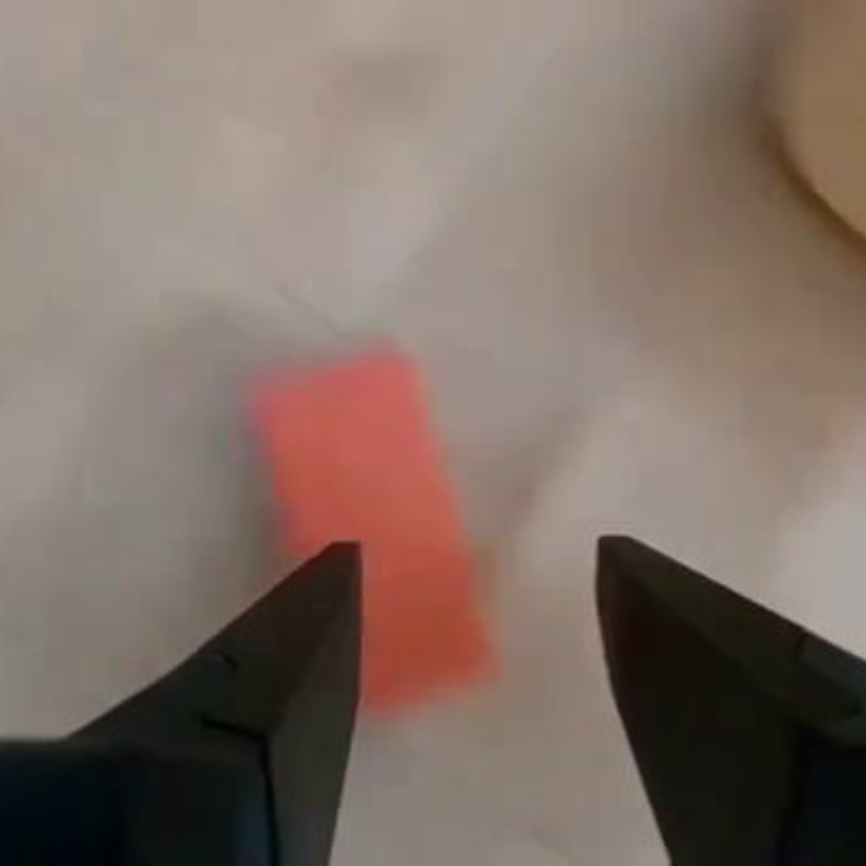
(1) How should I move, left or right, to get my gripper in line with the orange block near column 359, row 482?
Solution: left
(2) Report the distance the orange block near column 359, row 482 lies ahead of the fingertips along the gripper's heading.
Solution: 2.6 centimetres
